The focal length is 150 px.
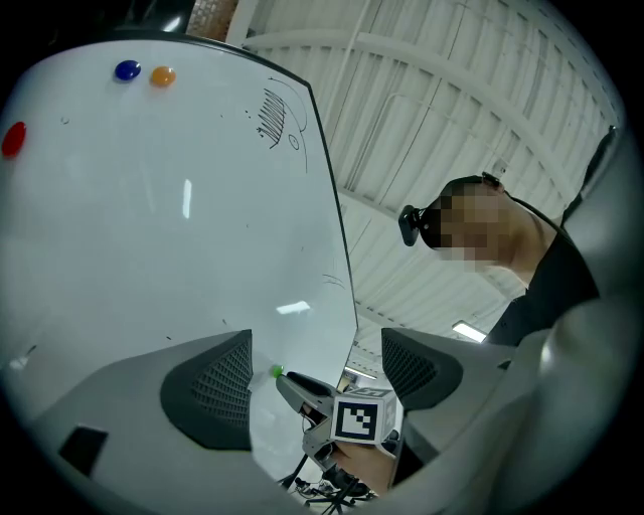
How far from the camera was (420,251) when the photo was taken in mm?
1635

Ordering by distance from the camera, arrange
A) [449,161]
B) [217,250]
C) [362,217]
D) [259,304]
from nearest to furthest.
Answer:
[217,250] → [259,304] → [449,161] → [362,217]

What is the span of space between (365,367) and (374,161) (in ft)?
19.976

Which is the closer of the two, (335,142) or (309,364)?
(309,364)

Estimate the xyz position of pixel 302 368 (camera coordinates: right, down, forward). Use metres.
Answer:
(-0.049, 0.297, 0.345)

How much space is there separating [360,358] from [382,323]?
2526 mm

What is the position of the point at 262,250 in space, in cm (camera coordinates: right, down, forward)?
(-9.4, -0.8, 23.2)

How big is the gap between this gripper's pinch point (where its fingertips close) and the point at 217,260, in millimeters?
155

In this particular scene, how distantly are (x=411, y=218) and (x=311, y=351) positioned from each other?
440 millimetres

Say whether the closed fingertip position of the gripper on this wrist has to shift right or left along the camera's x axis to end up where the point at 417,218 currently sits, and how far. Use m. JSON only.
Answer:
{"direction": "right", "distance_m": 0.235}

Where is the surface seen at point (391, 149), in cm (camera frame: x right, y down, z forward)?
(65.7, -99.4, 116.7)

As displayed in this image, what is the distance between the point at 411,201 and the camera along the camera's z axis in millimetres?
1379

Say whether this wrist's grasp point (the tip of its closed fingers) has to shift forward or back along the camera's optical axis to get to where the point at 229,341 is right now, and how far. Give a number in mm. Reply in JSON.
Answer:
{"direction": "back", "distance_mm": 47}

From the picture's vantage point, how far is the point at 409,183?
4.217ft

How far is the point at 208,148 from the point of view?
13.7 centimetres

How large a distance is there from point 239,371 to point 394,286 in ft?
7.775

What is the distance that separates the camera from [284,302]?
0.927ft

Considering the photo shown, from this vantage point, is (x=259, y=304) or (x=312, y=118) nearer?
(x=259, y=304)

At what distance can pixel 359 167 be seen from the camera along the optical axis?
1.386m

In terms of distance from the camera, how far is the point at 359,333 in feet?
10.744

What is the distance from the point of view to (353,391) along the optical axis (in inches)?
8.03

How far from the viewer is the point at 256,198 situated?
0.701 ft

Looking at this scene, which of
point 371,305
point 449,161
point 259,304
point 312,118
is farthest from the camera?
point 371,305

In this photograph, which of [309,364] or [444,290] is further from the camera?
[444,290]

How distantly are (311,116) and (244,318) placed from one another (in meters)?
0.504

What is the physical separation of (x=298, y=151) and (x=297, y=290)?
12.13 inches

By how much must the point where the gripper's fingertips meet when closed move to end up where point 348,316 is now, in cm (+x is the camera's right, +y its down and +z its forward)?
(12.6, 24.1, 59.6)
